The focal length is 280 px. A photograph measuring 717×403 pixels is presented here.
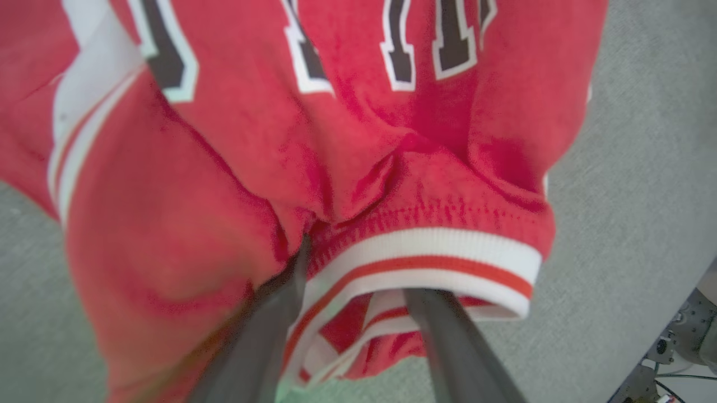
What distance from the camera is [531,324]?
136mm

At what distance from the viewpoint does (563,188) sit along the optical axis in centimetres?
13.8

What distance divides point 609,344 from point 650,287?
0.142 ft

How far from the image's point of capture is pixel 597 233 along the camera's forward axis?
5.62 inches

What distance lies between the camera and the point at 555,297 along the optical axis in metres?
0.138

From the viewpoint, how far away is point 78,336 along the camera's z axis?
0.100m

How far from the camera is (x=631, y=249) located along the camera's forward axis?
148mm

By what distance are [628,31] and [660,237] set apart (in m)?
0.124

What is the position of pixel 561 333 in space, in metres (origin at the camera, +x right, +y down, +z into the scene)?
(0.108, 0.073, 0.140)

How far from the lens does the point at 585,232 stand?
0.141 m

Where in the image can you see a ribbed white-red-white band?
(437,252)

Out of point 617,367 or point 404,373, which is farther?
point 617,367

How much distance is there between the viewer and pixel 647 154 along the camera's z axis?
0.492 feet

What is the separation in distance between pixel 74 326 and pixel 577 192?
0.235 metres

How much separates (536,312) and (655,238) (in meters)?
0.093

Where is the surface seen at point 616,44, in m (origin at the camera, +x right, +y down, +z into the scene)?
(0.149, -0.087, 0.148)
